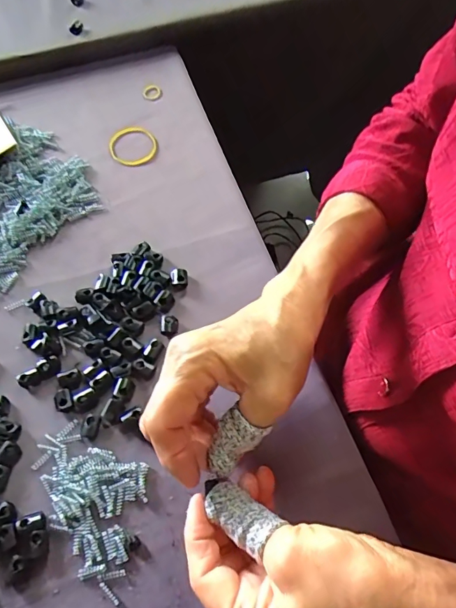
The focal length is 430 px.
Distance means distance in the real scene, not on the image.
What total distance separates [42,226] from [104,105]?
0.18m

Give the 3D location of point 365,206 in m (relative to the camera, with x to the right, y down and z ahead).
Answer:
(0.092, -0.065, 0.289)

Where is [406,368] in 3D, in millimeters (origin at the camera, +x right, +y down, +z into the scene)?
(119, 43, 281)

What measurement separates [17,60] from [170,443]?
474mm

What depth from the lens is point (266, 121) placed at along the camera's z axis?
0.66 meters

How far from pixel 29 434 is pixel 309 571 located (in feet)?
0.67

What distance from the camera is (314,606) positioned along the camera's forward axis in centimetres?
17.9

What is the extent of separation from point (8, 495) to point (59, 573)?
0.06 metres

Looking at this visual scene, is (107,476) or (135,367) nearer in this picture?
(107,476)

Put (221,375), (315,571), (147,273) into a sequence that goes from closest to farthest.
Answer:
1. (315,571)
2. (221,375)
3. (147,273)

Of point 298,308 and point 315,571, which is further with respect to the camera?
point 298,308

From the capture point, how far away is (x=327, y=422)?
0.28 metres

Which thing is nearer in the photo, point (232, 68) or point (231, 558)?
point (231, 558)

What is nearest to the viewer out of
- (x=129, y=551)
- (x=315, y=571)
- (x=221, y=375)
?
(x=315, y=571)

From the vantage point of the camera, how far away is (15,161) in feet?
1.36

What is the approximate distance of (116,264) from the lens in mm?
350

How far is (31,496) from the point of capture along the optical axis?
0.894 feet

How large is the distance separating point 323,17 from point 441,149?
419mm

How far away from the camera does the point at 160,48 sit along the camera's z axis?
50.2 cm

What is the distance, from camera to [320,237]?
277 mm

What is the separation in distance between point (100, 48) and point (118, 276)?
303 millimetres

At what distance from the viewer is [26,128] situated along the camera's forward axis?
0.44m

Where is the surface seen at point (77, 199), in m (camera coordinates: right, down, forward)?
(-0.133, -0.093, 0.393)
